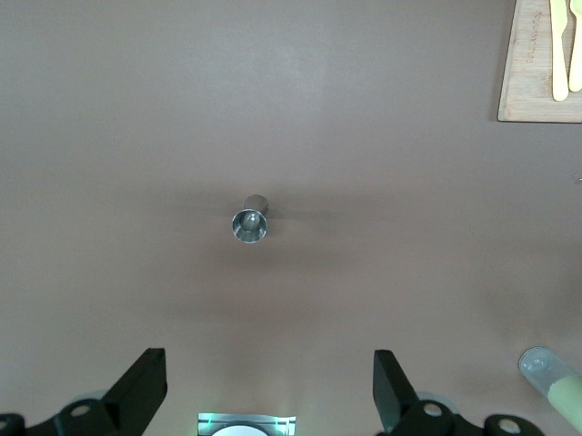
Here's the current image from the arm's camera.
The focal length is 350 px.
Is the gap between the camera and the surface at [228, 43] smaller than 1000 millimetres? Reply YES or NO.
Answer: YES
Tell me if the surface at [335, 125] is beyond 900 millimetres from the camera. Reply YES or NO.
Answer: NO
Give me the direct distance from the surface at [148, 144] to the surface at [532, 193].
Answer: 643 millimetres
Need to know the nearer one: the surface at [538, 420] or the surface at [532, 193].
Answer: The surface at [532, 193]
Find the difference in distance from the camera, the surface at [514, 302] versus the surface at [148, 144].
Answer: 112 millimetres
What's the as-the-crow-flies distance from the surface at [514, 302] to the surface at [335, 125]?
Answer: 479 millimetres
How far do you reckon the surface at [228, 43] is from the surface at [538, 420]?
Answer: 955 millimetres
